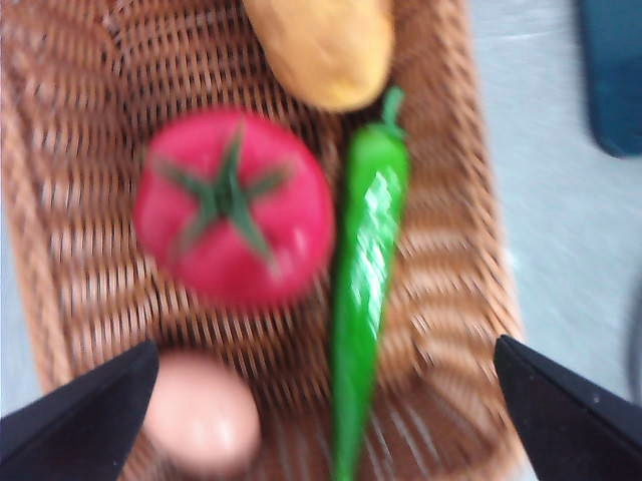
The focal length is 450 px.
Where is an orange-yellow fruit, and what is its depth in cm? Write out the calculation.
Pixel: (323, 48)
Edge pixels: (266, 56), (391, 56)
Size in the image = 391 - 266 = 125 px
Real size ≈ 5.5 cm
Depth = focal length * real size / size in the image = 450 * 5.5 / 125 = 19.8 cm
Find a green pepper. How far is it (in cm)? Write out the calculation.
Pixel: (365, 261)
Edge pixels: (333, 280), (388, 286)
Size in the image = sqrt((388 - 333)^2 + (286 - 280)^2) = 55 px
Real size ≈ 2.7 cm
Depth = focal length * real size / size in the image = 450 * 2.7 / 55 = 22.1 cm
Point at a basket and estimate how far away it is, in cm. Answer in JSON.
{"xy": [440, 250], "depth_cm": 21.3}
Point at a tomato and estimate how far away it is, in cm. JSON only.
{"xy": [233, 208], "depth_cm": 16.9}
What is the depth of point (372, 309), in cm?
21.5
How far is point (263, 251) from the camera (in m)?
0.17
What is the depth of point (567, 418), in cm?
9.1
